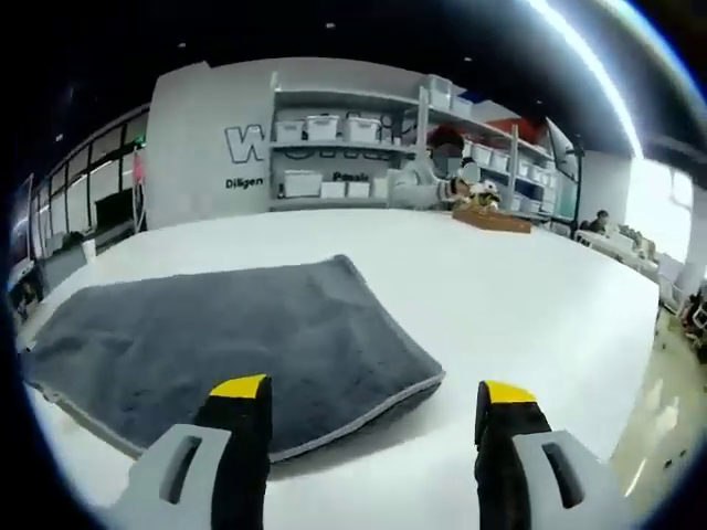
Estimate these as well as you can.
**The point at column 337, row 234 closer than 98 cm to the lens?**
yes

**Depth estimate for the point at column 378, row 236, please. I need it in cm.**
The camera is 62.5 cm from the point at column 378, row 236.

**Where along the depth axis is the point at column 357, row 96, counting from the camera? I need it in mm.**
1794 mm.

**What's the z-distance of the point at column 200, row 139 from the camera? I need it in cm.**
182.6 cm.

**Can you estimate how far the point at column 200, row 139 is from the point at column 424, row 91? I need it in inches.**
About 99.0 in apart.

